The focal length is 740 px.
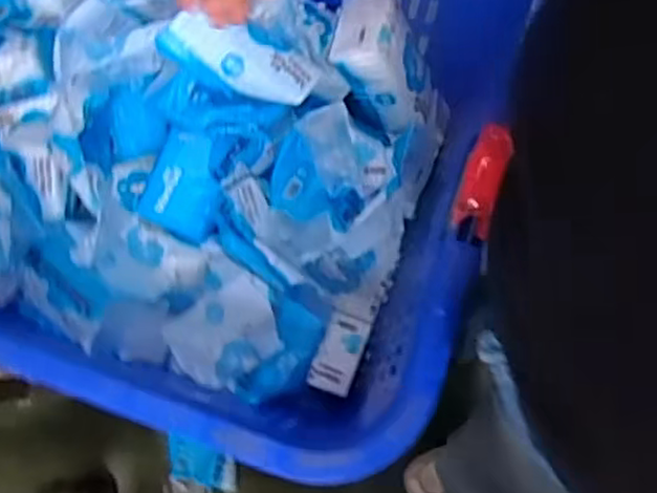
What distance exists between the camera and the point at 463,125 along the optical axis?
0.82 m

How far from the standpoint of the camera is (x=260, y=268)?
711 mm

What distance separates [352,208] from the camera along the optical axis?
72.0cm

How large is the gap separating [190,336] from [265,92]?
257 millimetres

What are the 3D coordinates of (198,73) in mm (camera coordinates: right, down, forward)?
(-126, -167, 708)

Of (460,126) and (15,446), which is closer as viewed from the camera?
(460,126)

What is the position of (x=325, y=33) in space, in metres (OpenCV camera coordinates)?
(-0.003, -0.225, 0.776)

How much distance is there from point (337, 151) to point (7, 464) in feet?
3.06

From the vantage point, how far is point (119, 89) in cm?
77.4

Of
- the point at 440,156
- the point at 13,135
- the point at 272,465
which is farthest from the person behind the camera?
the point at 440,156

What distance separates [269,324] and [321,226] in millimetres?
108

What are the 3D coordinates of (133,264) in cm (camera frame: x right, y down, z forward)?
(-19.8, 1.9, 73.9)

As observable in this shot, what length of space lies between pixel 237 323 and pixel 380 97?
0.904ft

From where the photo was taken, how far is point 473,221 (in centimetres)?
55.2

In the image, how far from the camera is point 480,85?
770mm

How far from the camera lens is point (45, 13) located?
0.85m

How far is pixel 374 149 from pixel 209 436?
309 mm

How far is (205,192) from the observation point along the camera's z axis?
0.76 metres

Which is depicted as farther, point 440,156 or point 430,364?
point 440,156

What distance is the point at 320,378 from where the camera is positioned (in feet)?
2.65

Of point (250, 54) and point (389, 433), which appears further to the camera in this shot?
point (250, 54)

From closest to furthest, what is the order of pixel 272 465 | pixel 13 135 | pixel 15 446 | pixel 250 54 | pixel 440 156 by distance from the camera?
pixel 272 465 < pixel 250 54 < pixel 13 135 < pixel 440 156 < pixel 15 446

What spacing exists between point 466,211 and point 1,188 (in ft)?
1.33
